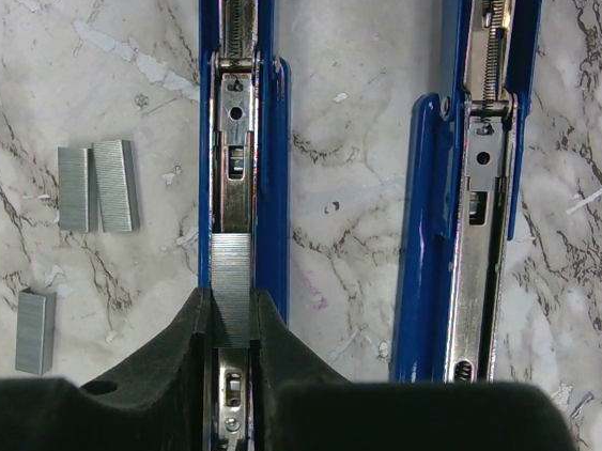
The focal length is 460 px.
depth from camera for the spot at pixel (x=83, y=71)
17 cm
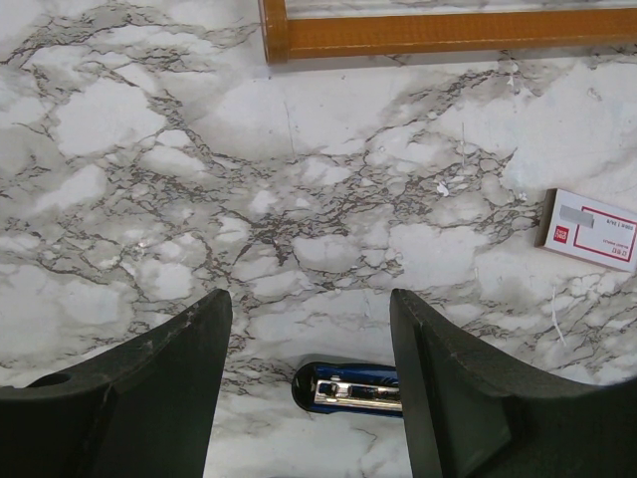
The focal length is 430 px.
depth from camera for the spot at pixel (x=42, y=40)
24 cm
